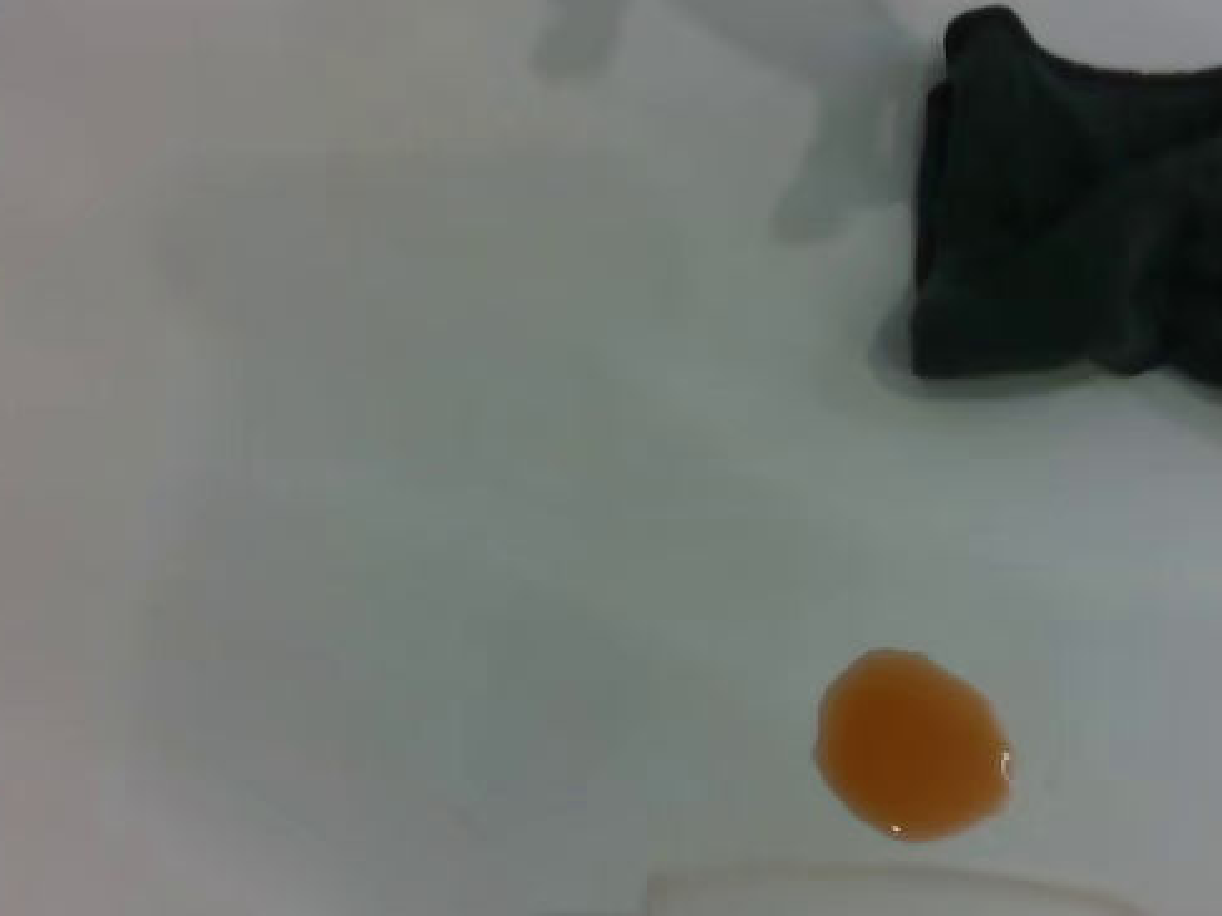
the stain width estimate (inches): 1.5
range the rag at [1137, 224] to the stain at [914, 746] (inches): 5.0
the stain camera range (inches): 11.2
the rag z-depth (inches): 12.9
